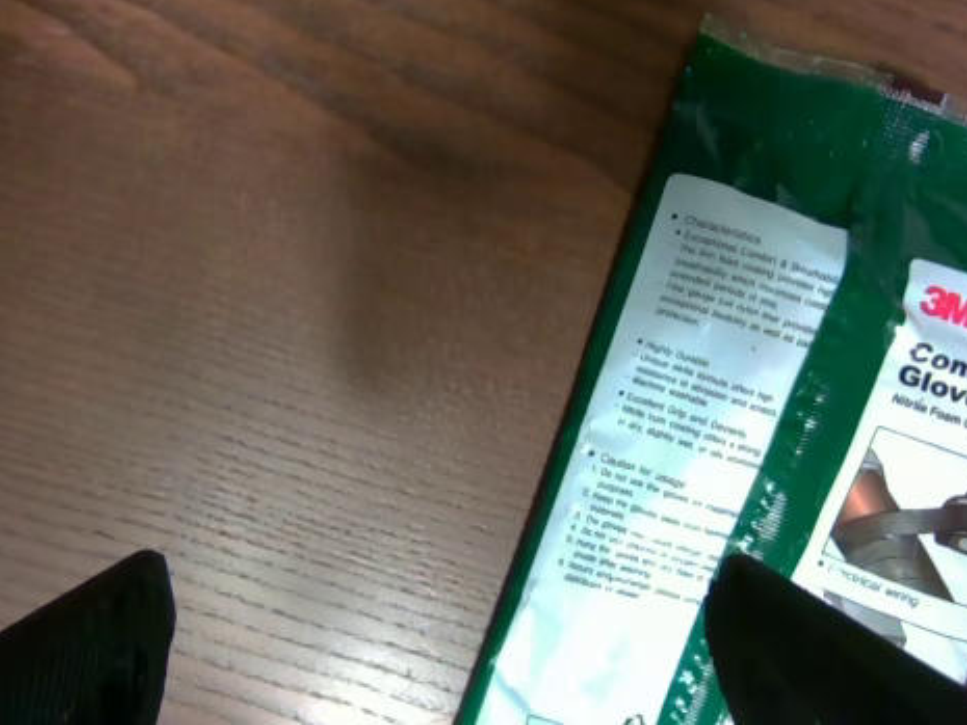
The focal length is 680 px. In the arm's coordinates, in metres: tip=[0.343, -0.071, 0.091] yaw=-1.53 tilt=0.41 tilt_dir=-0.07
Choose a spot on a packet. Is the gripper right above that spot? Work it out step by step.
Packet: at (830, 399)
Going straight down, the gripper lands at: (414, 449)
Offset right in the image ~ 0.110 m
Offset up in the image ~ 0.018 m
Image right, in the arm's axes = (cos(yaw), sin(yaw)) = (cos(-1.53), sin(-1.53)) = (0.041, -0.999)
Image up, in the arm's axes = (-sin(yaw), cos(yaw)) = (0.999, 0.041)
Move = offset right * image right + offset up * image up = 0.110 * (0.041, -0.999) + 0.018 * (0.999, 0.041) = (0.022, -0.109) m
Goal = tip + move = (0.343, -0.071) + (0.022, -0.109) = (0.365, -0.180) m
Distance to move = sqrt(0.022**2 + (-0.109)**2) = 0.111 m
Lined up (within 0.02 m)? 0.111 >= 0.02, so no
